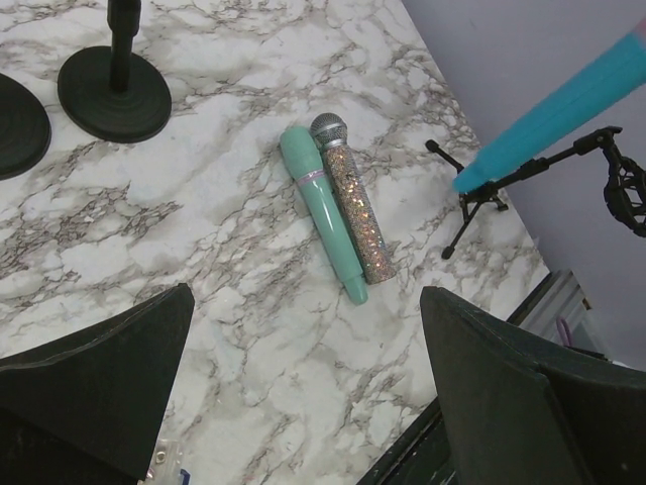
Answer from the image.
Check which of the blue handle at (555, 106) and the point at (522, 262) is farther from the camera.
the point at (522, 262)
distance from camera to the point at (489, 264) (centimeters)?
67 centimetres
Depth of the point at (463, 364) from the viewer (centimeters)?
11 centimetres
